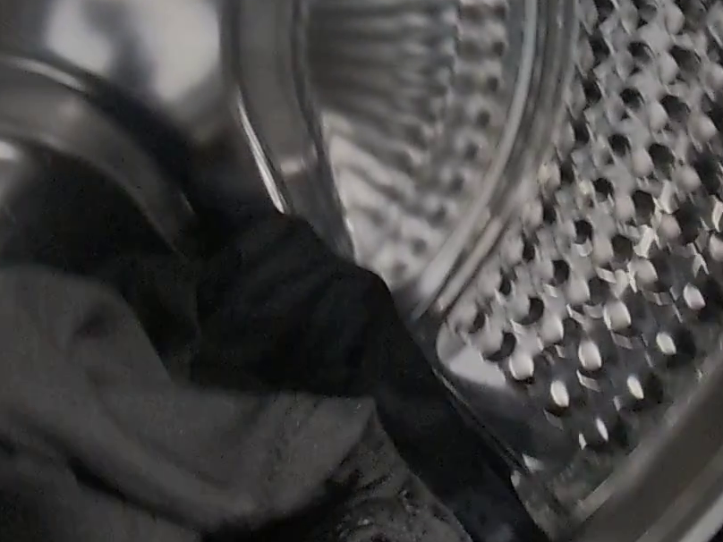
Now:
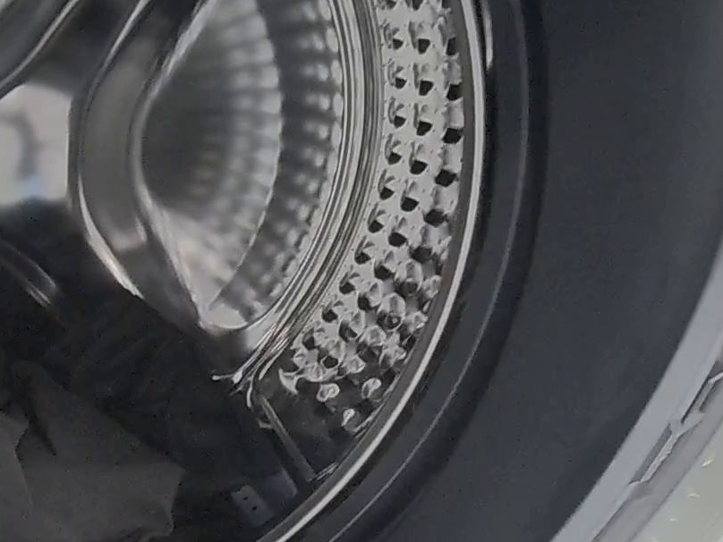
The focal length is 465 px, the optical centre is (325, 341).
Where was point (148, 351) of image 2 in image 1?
[321, 293]
